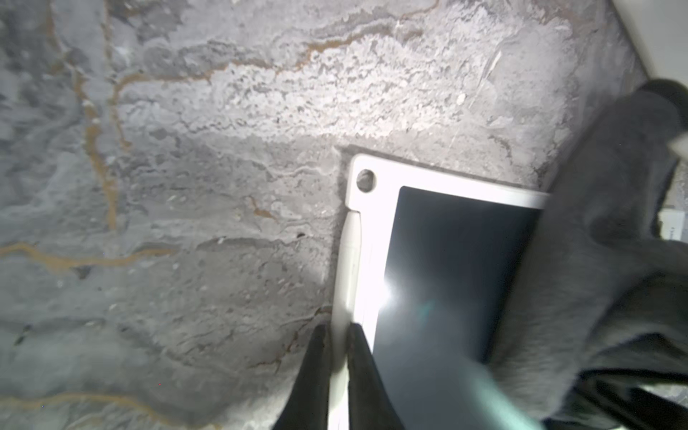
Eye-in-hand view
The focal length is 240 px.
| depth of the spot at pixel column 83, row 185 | 6.5 centimetres |
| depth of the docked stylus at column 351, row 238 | 8.3 centimetres |
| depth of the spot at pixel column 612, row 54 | 11.7 centimetres |
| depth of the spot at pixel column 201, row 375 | 7.9 centimetres |
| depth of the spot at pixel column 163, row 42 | 6.7 centimetres |
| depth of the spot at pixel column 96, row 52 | 6.3 centimetres |
